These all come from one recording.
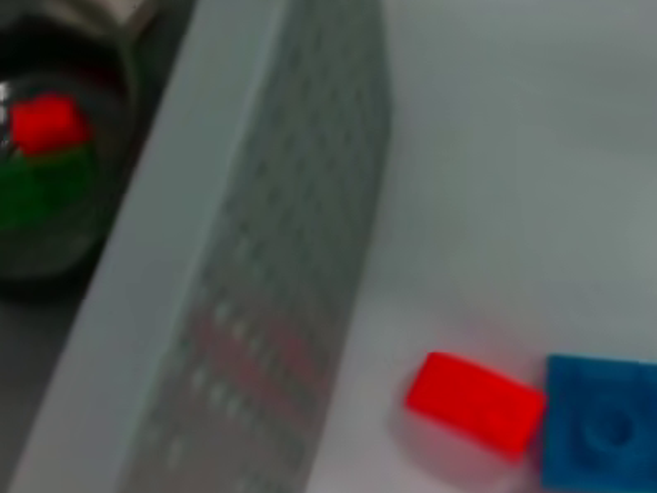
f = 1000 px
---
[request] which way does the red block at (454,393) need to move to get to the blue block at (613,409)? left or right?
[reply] right
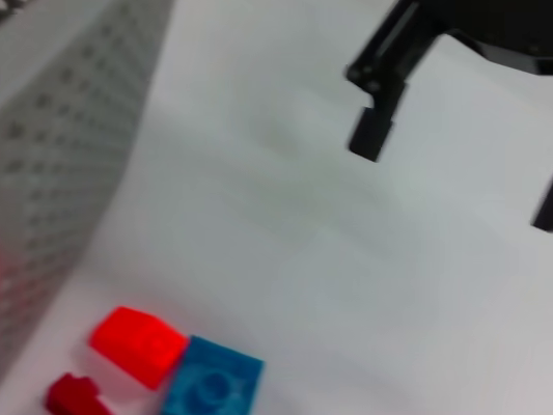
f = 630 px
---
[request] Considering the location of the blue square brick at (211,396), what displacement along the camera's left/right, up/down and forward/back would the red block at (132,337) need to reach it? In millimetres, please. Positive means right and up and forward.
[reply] +29, -22, +1
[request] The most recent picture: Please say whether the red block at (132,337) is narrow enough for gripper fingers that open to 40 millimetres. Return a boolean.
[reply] True
